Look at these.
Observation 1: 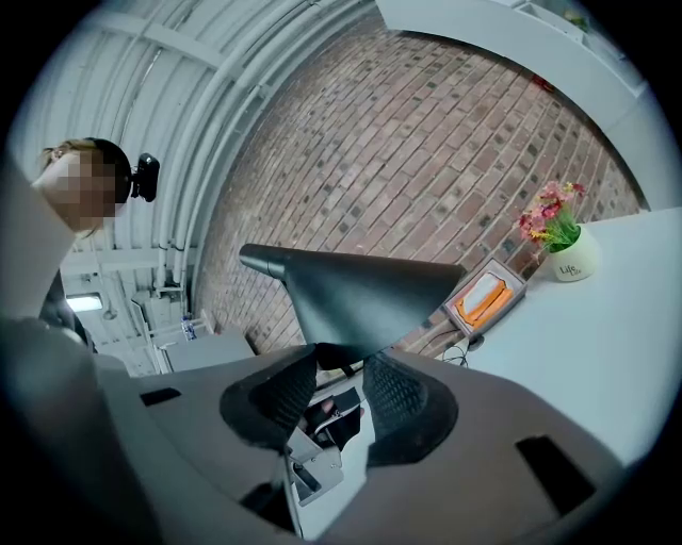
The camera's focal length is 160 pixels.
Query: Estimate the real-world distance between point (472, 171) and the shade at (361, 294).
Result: 23.0 inches
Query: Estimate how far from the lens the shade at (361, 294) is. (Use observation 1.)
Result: 4.3 inches
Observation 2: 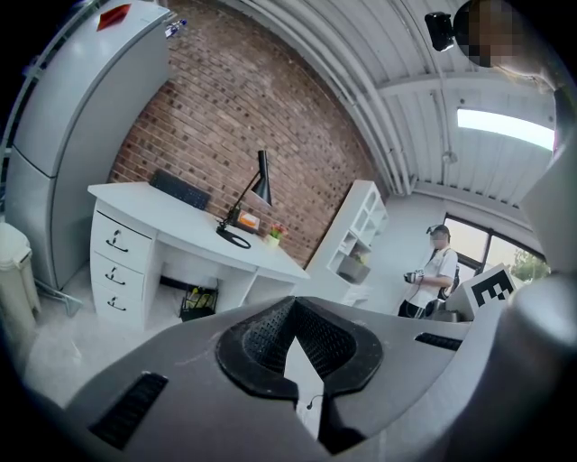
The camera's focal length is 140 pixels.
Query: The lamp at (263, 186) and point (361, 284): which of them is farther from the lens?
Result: point (361, 284)
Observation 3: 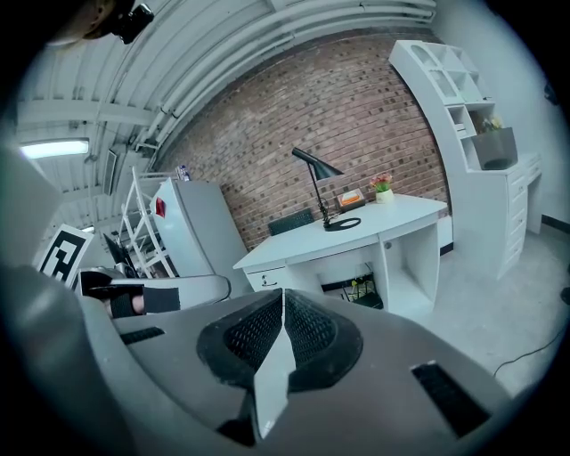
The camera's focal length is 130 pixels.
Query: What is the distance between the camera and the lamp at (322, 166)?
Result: 25.5 inches
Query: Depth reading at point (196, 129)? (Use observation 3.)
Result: 49.0 inches
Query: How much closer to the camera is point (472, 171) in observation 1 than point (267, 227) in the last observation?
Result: 36.4 inches
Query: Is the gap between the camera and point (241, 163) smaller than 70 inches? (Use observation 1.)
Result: yes
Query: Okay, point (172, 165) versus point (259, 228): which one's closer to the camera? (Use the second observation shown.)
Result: point (172, 165)
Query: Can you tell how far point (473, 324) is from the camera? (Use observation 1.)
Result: 12.8 inches
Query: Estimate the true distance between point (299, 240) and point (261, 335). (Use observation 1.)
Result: 25.9 inches
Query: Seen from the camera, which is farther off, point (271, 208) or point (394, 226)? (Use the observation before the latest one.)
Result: point (394, 226)
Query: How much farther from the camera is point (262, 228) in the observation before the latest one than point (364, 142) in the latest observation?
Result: 13.8 inches
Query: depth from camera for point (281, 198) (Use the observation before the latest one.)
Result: 48.4 inches
